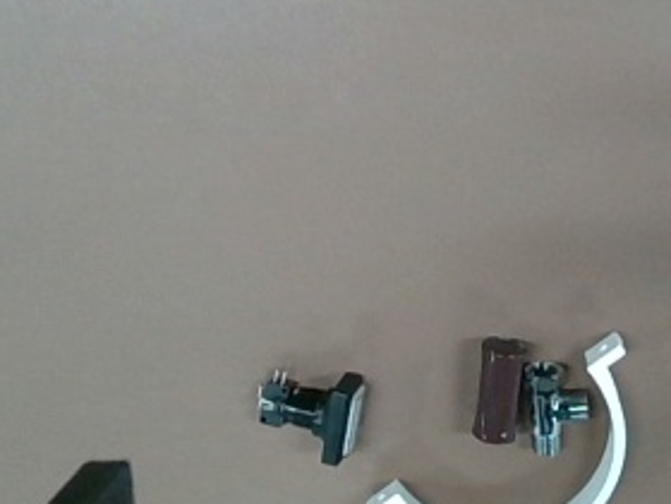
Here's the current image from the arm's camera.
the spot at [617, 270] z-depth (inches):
23
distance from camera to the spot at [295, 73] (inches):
22
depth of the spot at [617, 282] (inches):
23
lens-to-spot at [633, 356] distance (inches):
23
